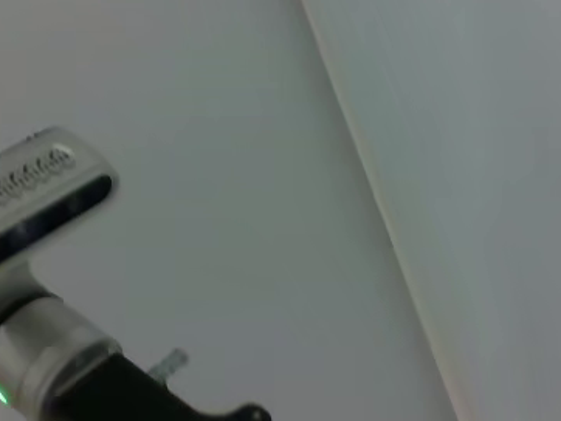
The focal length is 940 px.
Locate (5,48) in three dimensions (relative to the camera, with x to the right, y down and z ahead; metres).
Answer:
(-0.249, -0.147, 0.858)

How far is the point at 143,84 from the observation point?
2.960ft

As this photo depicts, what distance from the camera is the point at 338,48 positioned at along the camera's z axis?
97.5 centimetres

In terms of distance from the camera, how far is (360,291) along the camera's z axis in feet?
3.16

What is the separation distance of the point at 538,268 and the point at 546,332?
0.196 feet

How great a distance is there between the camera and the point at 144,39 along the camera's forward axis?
907 millimetres

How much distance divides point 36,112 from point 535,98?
441 millimetres

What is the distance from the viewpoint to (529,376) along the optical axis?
2.837 ft

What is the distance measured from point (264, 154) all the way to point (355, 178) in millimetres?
103

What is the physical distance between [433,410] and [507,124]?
337 mm

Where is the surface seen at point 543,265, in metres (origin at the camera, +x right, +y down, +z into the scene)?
(0.226, 0.047, 0.808)

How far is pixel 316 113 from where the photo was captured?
0.97 m

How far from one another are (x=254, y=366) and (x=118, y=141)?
0.832 ft

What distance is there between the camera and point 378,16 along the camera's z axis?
0.91 metres

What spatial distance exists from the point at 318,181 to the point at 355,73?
11.7 cm

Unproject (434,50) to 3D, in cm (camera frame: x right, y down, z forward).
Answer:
(14.0, -14.5, 85.2)

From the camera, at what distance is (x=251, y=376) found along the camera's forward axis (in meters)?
0.91

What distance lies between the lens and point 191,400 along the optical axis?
34.91 inches
